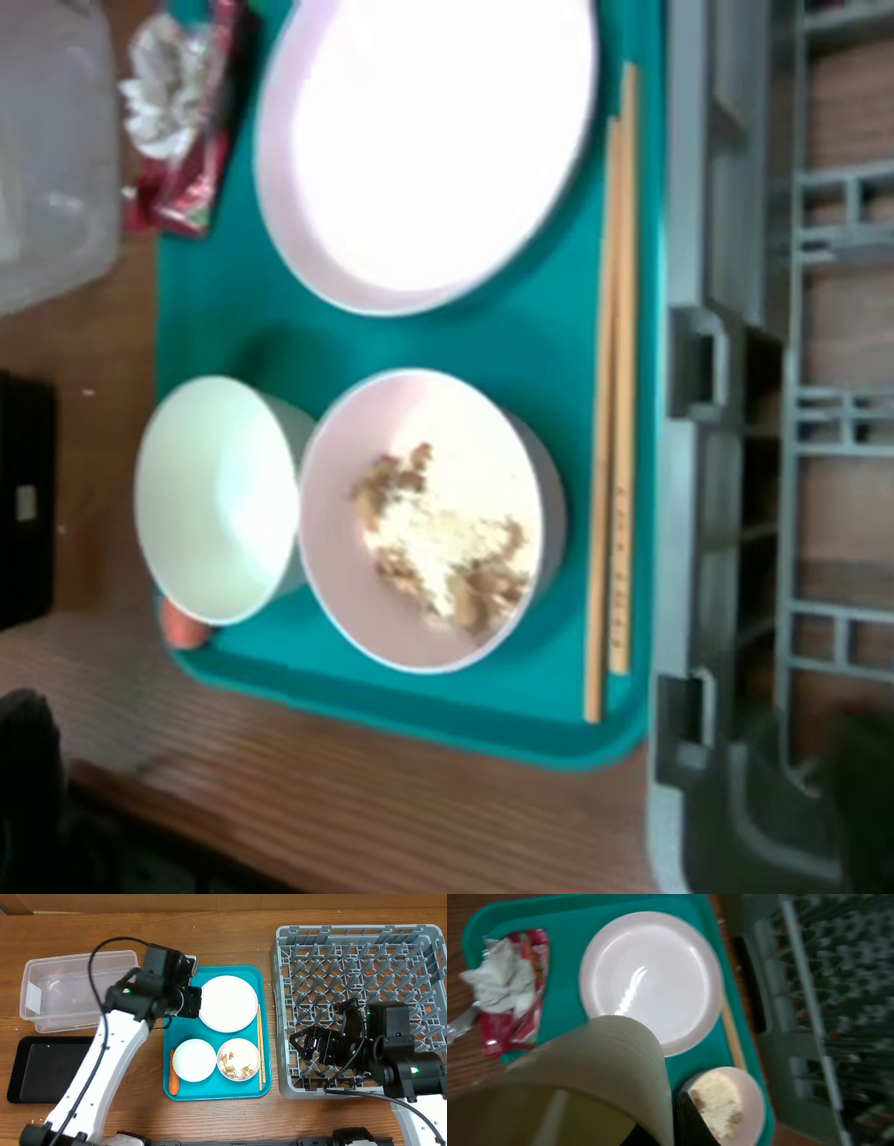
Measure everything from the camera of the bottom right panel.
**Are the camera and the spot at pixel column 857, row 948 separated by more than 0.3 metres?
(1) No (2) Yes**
2

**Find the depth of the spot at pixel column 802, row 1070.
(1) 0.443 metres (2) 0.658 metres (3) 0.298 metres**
3

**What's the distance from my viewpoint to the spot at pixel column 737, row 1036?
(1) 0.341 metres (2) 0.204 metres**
1

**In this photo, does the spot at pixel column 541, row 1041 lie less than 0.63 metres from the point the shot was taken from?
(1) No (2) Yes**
2

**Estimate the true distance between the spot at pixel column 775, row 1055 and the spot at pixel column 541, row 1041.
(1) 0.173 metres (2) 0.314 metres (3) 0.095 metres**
2

